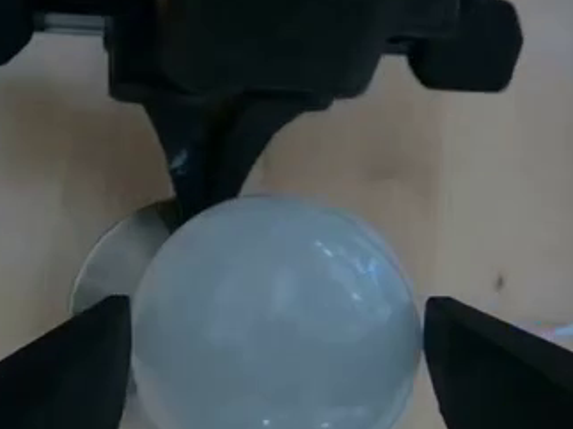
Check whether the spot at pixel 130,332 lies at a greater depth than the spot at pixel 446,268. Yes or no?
no

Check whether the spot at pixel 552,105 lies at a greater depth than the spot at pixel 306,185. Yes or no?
yes

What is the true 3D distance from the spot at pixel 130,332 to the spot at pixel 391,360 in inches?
2.0 inches

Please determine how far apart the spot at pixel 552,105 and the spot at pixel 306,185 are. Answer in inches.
5.6 inches

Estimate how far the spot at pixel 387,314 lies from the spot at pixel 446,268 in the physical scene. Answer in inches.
7.0 inches

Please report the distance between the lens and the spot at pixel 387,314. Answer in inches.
4.5 inches

